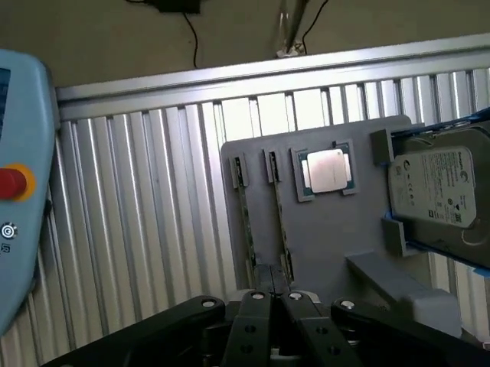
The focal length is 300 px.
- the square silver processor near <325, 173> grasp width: 4.5 centimetres.
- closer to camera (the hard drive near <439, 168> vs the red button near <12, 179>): The hard drive.
